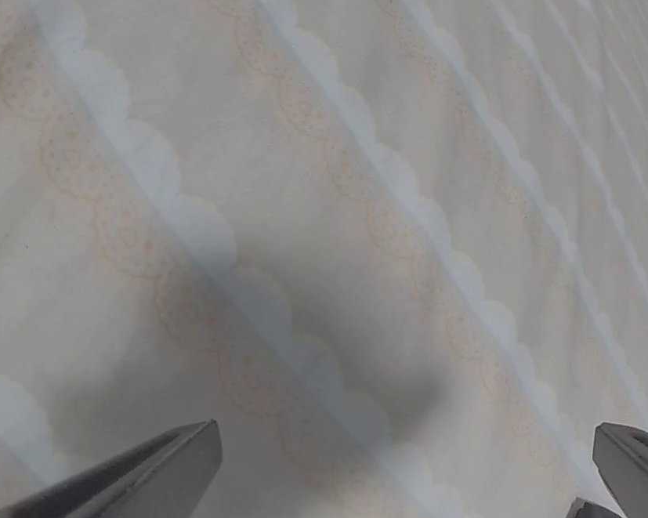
The distance from the camera to point (x=123, y=130) is 119 millimeters.
The distance from the camera to point (x=645, y=315) exceeds that to point (x=104, y=81) by 134 millimeters.
Seen from the camera, point (x=70, y=0) lies at a depth of 113 millimeters.
The distance of point (x=104, y=81) from point (x=207, y=49) is about 37 millimeters.
For point (x=282, y=70) versus point (x=123, y=43), the deeper object is point (x=282, y=70).
From the lens, point (x=207, y=49) is about 134 millimeters away.
The estimated distance from point (x=70, y=0) to point (x=123, y=43) is 25 millimeters.
